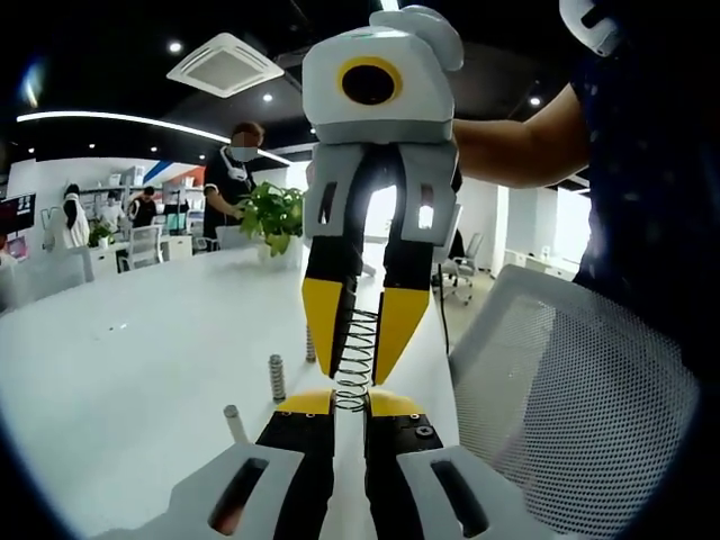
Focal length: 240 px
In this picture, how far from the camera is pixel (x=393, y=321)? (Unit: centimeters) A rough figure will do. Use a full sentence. The z-distance from the camera to pixel (x=393, y=321) is 10 cm.
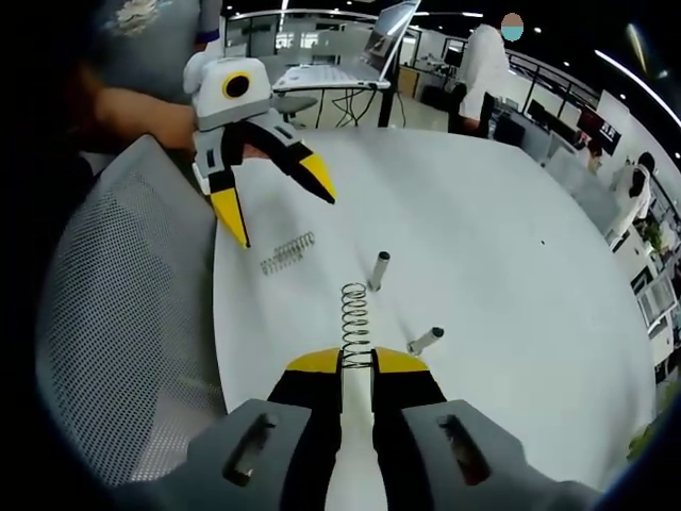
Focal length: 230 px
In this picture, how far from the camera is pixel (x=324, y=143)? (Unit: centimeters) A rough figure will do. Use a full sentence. The z-distance from the camera to pixel (x=324, y=143) is 48 cm.
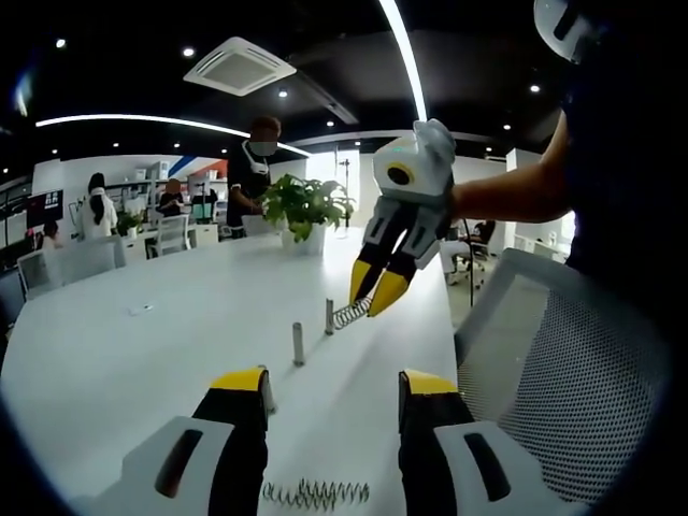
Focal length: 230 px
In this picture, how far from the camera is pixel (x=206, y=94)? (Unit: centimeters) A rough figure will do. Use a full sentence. The z-distance from the camera to pixel (x=206, y=94) is 246 cm.
